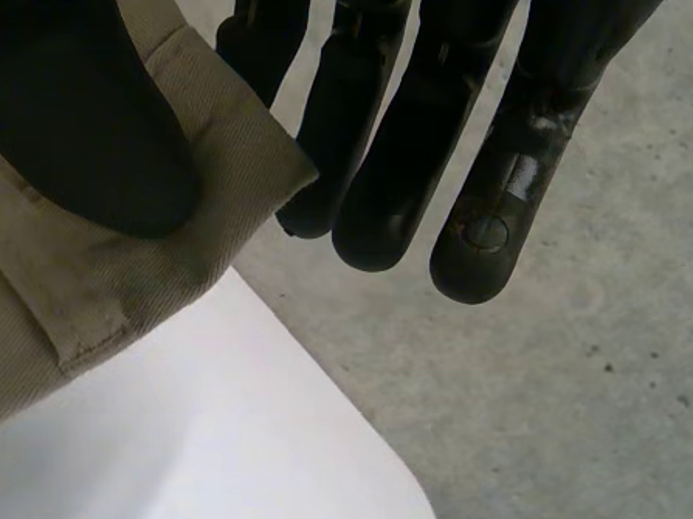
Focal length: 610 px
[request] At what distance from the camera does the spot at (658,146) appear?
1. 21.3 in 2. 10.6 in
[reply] 1
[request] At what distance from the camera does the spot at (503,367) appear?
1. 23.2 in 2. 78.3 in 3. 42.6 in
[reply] 1
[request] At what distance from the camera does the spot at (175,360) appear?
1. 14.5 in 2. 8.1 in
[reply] 1
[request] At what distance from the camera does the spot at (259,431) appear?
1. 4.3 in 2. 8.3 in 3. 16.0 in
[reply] 3
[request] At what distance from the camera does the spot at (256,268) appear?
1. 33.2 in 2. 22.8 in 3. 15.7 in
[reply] 2
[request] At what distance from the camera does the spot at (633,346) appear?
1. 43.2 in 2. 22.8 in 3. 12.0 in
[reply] 2
